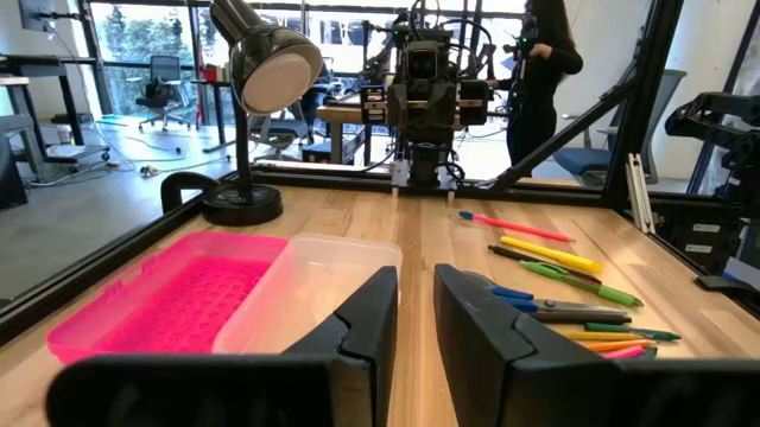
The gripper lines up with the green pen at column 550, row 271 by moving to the right.
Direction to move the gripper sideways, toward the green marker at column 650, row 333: right.
